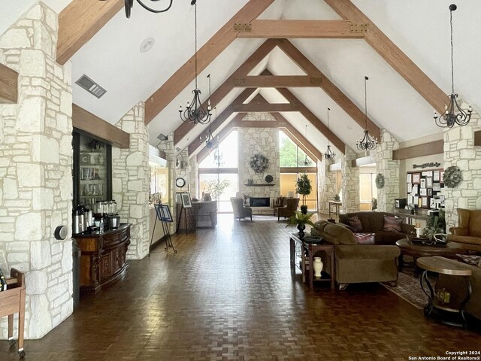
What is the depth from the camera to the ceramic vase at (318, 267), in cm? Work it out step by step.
Opposite edges: (318, 256), (318, 277)
Actual size across the line of sight ≈ 33.8 cm
Size in pixels = 277 - 256 = 21 px
Focal length ≈ 310 px
Depth = focal length * actual size / size in pixels = 310 * 33.8 / 21 = 499.0 cm
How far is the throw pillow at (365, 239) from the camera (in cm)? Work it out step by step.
Opposite edges: (355, 238), (375, 238)
Actual size across the line of sight ≈ 30.9 cm
Size in pixels = 375 - 355 = 20 px
Depth = focal length * actual size / size in pixels = 310 * 30.9 / 20 = 478.9 cm
